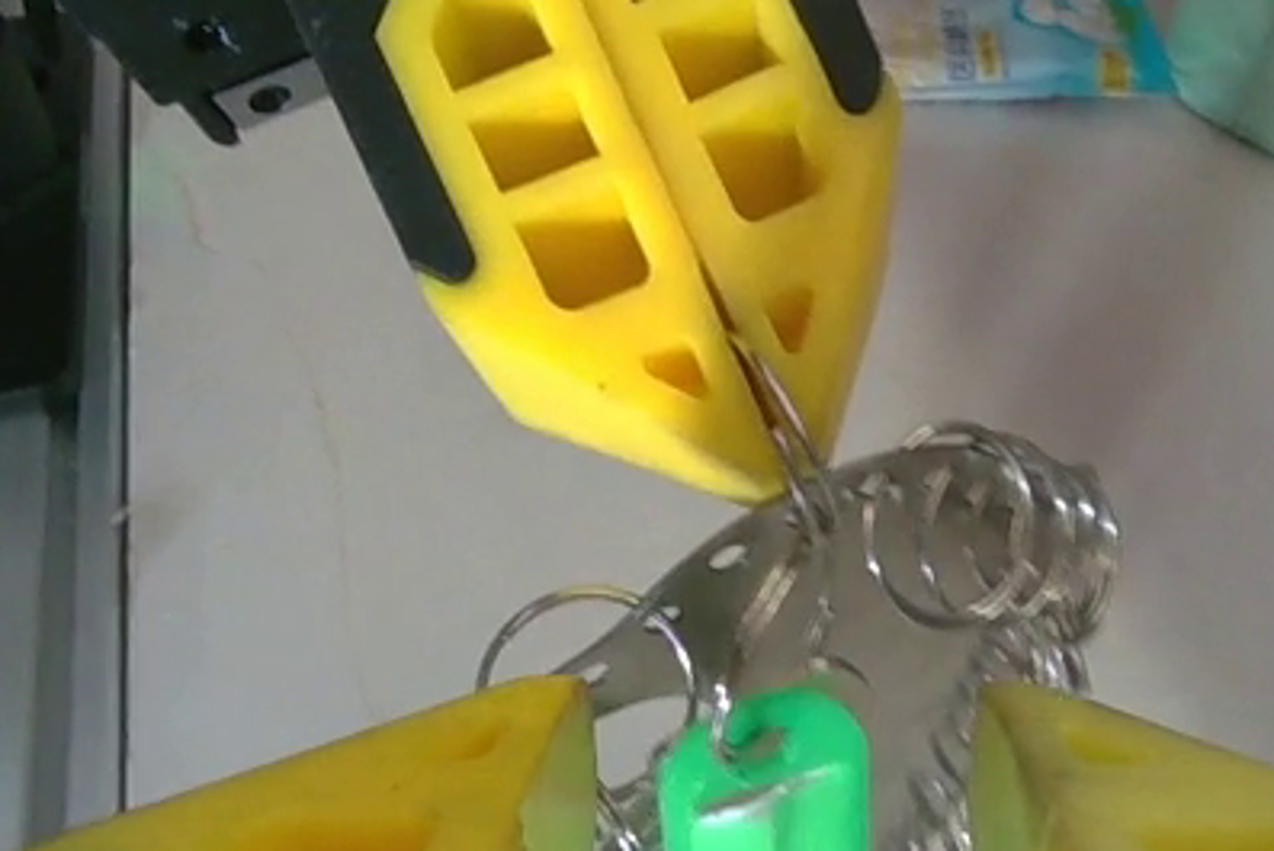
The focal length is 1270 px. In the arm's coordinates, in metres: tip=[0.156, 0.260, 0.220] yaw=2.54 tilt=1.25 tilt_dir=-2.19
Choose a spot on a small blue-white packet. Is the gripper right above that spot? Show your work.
Small blue-white packet: pixel (1015, 33)
Spot straight below the gripper: (774, 831)
Offset right in the picture: about 0.100 m
Offset up in the picture: about 0.376 m
Picture right, in the arm's axes = (cos(yaw), sin(yaw)) = (cos(2.54), sin(2.54)) = (-0.824, 0.566)
Picture up, in the arm's axes = (-sin(yaw), cos(yaw)) = (-0.566, -0.824)
Move = offset right * picture right + offset up * picture up = 0.100 * (-0.824, 0.566) + 0.376 * (-0.566, -0.824) = (-0.295, -0.253) m
Target = tip + move = (0.156, 0.260) + (-0.295, -0.253) = (-0.139, 0.007) m
Length of the move = sqrt((-0.295)^2 + (-0.253)^2) = 0.389 m
Lined up (within 0.02 m)? 0.389 >= 0.02, so no
